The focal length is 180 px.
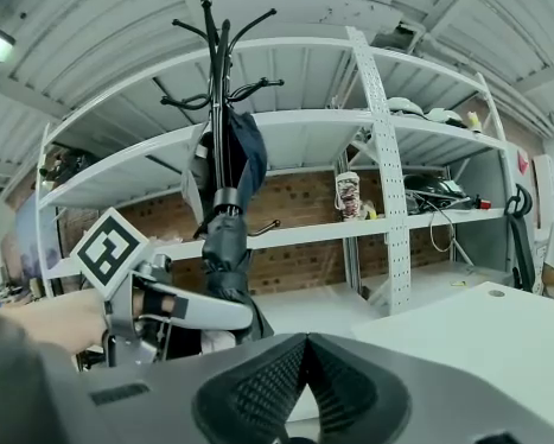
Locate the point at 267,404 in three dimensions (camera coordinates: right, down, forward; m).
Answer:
(-0.008, 0.077, 0.055)

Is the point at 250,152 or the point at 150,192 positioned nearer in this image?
the point at 250,152

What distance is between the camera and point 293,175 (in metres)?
1.264

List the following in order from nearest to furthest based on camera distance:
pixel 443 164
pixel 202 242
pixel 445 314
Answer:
1. pixel 445 314
2. pixel 202 242
3. pixel 443 164

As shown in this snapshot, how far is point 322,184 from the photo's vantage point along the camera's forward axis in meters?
1.245

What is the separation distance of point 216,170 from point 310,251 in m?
0.961

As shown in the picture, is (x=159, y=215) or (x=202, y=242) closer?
(x=202, y=242)

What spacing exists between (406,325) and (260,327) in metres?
0.383

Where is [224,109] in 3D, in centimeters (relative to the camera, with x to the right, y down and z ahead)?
(-13.3, -27.2, 41.5)

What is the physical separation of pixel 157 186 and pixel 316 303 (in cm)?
128.2

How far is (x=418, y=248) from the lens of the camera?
117.1cm

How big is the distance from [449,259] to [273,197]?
1.609m

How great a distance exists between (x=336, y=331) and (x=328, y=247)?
690 millimetres

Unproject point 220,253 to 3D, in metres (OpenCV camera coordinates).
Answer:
(-0.062, 0.033, 0.192)

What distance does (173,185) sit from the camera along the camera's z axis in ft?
4.036

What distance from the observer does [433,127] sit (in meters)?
0.586

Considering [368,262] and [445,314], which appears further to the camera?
[368,262]

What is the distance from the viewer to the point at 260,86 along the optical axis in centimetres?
37.9

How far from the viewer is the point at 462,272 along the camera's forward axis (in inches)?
30.70

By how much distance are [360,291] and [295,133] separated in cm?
105.1

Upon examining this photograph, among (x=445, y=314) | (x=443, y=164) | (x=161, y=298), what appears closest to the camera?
(x=161, y=298)

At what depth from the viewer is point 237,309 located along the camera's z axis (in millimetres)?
160

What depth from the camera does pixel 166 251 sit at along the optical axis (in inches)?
24.53
